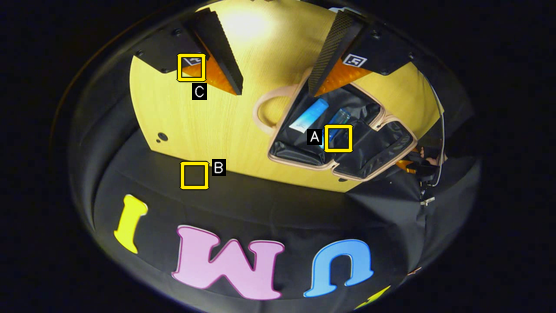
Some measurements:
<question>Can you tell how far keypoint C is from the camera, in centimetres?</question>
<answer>7.2</answer>
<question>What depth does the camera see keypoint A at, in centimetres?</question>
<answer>40.6</answer>
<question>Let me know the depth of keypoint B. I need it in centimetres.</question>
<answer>52.0</answer>
